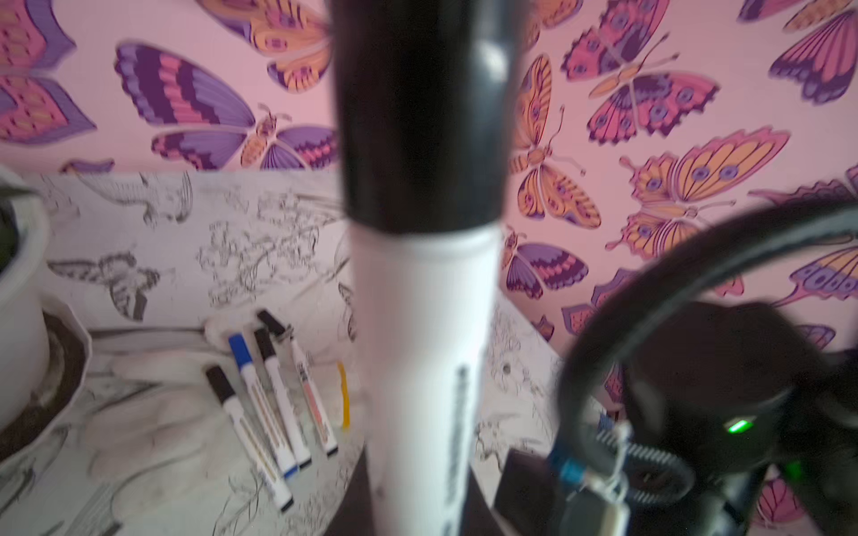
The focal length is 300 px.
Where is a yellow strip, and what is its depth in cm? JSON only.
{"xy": [344, 382], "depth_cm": 35.0}
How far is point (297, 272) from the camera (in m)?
0.43
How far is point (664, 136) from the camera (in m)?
0.50
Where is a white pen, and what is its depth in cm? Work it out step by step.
Position in the image: (281, 496)
Opposite edges: (209, 367), (288, 507)
Span in the image = sqrt((288 - 209)**2 + (507 - 367)**2) = 161 px
True span ~ 13.7 cm
Depth = focal length * true span / span in the image = 300 * 13.7 / 161 = 25.5 cm
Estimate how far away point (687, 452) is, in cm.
14.6
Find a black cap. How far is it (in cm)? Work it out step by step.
Position in the image: (218, 382)
Opposite edges: (210, 366), (228, 398)
Span in the image = sqrt((228 - 210)**2 + (398 - 366)**2) = 37 px
True span ~ 3.4 cm
Depth = focal length * true span / span in the image = 300 * 3.4 / 37 = 27.6 cm
